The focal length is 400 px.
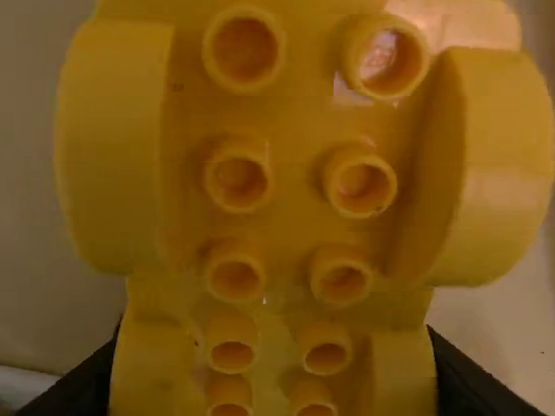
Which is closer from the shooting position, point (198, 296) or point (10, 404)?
point (198, 296)

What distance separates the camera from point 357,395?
2.94 inches

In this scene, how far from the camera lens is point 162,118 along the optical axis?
0.047 m

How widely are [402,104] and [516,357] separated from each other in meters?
0.088

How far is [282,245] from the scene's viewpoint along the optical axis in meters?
0.062

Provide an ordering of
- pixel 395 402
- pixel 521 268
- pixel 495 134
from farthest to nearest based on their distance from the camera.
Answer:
1. pixel 521 268
2. pixel 395 402
3. pixel 495 134

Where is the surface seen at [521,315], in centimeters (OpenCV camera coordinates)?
(6.0, 2.6, 9.9)

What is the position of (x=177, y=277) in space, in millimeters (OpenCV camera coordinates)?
(-16, 11, 65)

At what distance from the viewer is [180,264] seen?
0.061 meters

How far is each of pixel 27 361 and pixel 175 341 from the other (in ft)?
0.205

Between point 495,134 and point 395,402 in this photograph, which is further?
point 395,402

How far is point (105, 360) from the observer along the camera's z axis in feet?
0.239

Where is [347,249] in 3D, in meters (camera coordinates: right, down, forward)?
(0.011, 0.006, 0.062)

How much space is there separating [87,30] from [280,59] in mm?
24

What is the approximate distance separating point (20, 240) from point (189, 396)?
0.160 ft

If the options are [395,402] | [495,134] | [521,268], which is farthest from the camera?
[521,268]

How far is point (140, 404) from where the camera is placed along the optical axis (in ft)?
0.218

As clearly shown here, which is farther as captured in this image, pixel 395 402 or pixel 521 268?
pixel 521 268

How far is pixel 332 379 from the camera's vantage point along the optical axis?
0.076 m

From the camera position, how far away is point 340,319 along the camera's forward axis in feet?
0.229

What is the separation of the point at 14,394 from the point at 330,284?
81 mm

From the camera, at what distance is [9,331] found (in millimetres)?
98

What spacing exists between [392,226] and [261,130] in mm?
25
